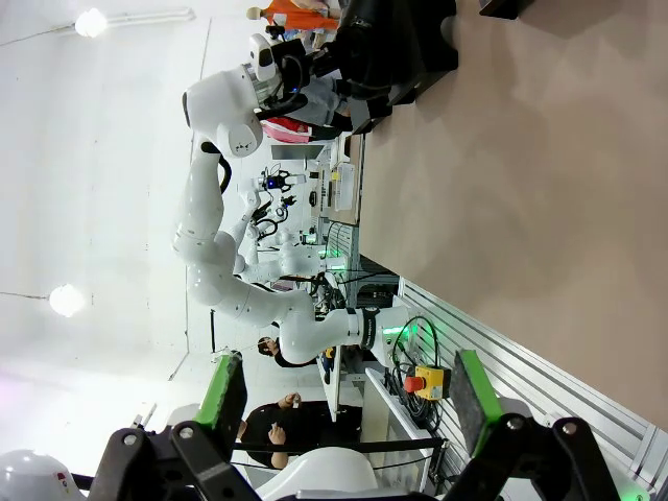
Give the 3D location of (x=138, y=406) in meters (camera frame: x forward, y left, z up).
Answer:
(3.465, 2.116, -1.594)

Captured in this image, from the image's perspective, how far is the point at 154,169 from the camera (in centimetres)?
485.3

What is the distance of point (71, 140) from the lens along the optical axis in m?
4.40

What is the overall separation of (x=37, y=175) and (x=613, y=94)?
6192 millimetres

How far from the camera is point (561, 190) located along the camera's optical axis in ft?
1.12

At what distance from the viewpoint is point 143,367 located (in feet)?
14.09

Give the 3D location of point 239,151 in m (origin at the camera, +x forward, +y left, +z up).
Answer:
(0.633, 0.168, 0.187)

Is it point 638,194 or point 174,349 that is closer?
point 638,194

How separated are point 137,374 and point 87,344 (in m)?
1.20

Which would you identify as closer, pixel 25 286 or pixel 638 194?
pixel 638 194

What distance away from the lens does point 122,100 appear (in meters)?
4.64

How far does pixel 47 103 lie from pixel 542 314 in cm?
647.4

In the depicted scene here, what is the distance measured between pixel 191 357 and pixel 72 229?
2.54 meters

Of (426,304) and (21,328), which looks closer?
(426,304)

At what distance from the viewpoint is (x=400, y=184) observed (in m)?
0.88

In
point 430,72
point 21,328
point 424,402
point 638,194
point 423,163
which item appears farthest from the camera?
point 21,328

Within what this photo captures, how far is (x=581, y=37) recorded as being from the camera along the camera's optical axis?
10.98 inches

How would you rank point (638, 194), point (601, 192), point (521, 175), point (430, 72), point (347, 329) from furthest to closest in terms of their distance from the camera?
point (347, 329) → point (430, 72) → point (521, 175) → point (601, 192) → point (638, 194)

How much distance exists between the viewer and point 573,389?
0.44 metres

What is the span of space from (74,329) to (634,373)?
19.361ft

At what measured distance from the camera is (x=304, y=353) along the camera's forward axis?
105.4 cm

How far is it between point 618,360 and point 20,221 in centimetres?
624.7

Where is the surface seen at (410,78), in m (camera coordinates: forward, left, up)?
(0.626, -0.138, 0.327)
